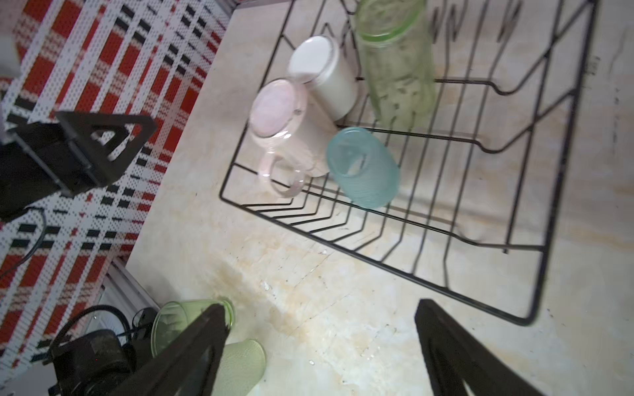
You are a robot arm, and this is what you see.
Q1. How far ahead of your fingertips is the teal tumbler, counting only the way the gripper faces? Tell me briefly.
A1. It's 14.2 centimetres.

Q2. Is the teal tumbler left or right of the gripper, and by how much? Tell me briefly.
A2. My estimate is 4.4 centimetres to the right.

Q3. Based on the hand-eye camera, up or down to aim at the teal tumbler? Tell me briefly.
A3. In the picture, up.

